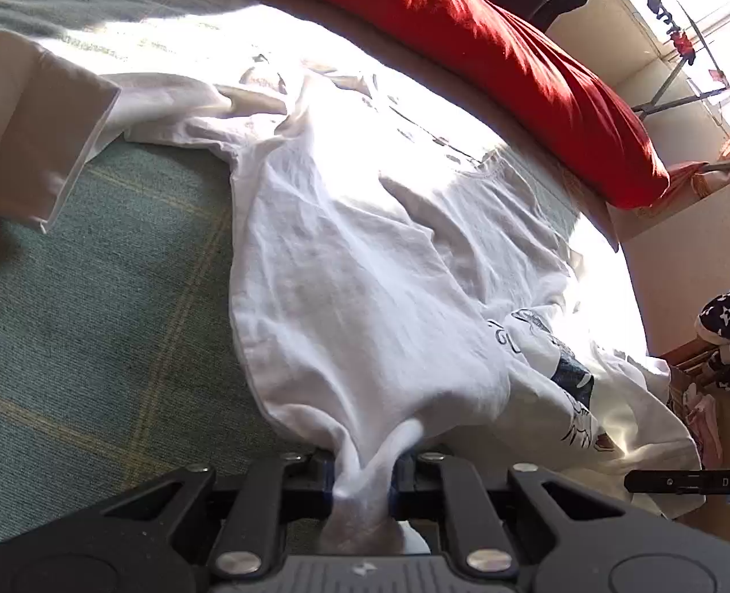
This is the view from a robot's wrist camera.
Operator: Need depth of the bed at (54, 322) from the camera.
A: 6.7 in
B: 9.9 in
C: 3.1 in
D: 4.5 in
Robot: A
Operator: Which is closest to the camera between pixel (396, 133) and the red pillow at (512, 65)?
A: the red pillow at (512, 65)
B: pixel (396, 133)
Robot: B
Operator: How far off is pixel (686, 179) from whoever took this picture?
A: 6.2 in
B: 61.3 in
C: 28.6 in
D: 13.3 in
Robot: B
Operator: What's the additional depth of pixel (646, 97) compared with pixel (181, 152)?
A: 65.5 in
B: 45.5 in
Robot: A
Operator: Which of pixel (116, 520) and pixel (49, 230) is the camera farther from?
A: pixel (49, 230)
B: pixel (116, 520)
Robot: A
Operator: what is distance between the red pillow at (512, 65) and pixel (181, 152)
A: 5.5 in
B: 8.7 in
C: 21.5 in
D: 13.6 in
Robot: C
Operator: At what distance from the camera does pixel (85, 208) appear?
A: 8.1 in
B: 16.2 in
Robot: A
